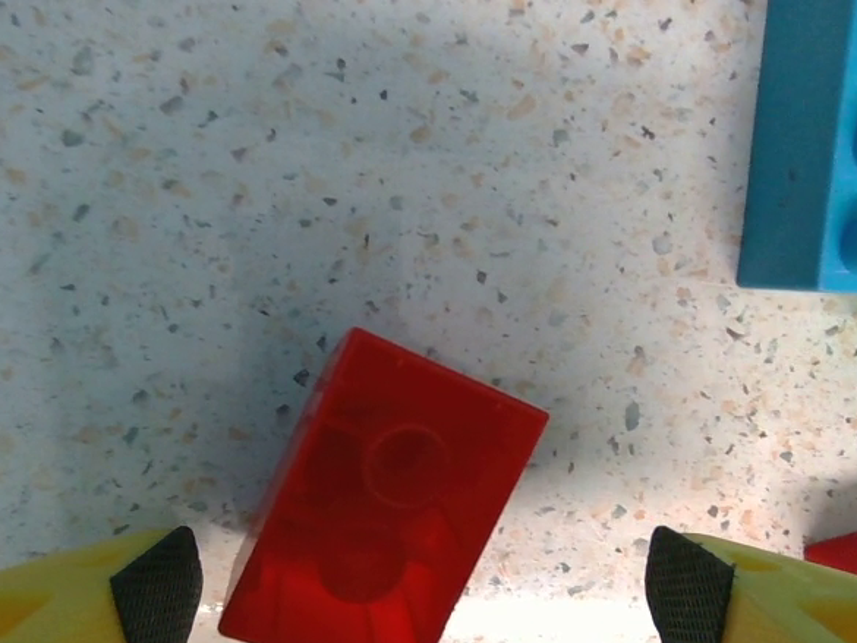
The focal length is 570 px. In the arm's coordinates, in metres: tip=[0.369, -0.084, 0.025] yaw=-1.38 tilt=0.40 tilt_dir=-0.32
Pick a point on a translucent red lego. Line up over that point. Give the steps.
Translucent red lego: at (384, 507)
Where the gripper would land: (423, 560)
Offset right in the picture ≈ -0.008 m
Offset up in the picture ≈ 0.013 m
Picture right, in the arm's axes = (cos(yaw), sin(yaw)) = (cos(-1.38), sin(-1.38)) = (0.190, -0.982)
Picture up, in the arm's axes = (-sin(yaw), cos(yaw)) = (0.982, 0.190)
Move = offset right × picture right + offset up × picture up = -0.008 × (0.190, -0.982) + 0.013 × (0.982, 0.190) = (0.011, 0.010) m
Goal = tip + move = (0.369, -0.084) + (0.011, 0.010) = (0.380, -0.074) m
Distance to move = √(0.011² + 0.010²) = 0.015 m
Lined up before moving (within 0.02 m)? 0.015 < 0.02, so yes
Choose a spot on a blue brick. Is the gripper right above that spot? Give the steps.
Blue brick: at (819, 147)
Where the gripper would land: (423, 560)
Offset right in the picture ≈ 0.066 m
Offset up in the picture ≈ 0.067 m
Picture right, in the arm's axes = (cos(yaw), sin(yaw)) = (cos(-1.38), sin(-1.38)) = (0.190, -0.982)
Picture up, in the arm's axes = (-sin(yaw), cos(yaw)) = (0.982, 0.190)
Move = offset right × picture right + offset up × picture up = 0.066 × (0.190, -0.982) + 0.067 × (0.982, 0.190) = (0.078, -0.052) m
Goal = tip + move = (0.369, -0.084) + (0.078, -0.052) = (0.447, -0.136) m
Distance to move = √(0.078² + (-0.052)²) = 0.094 m
Lined up (within 0.02 m)? 0.094 ≥ 0.02, so no
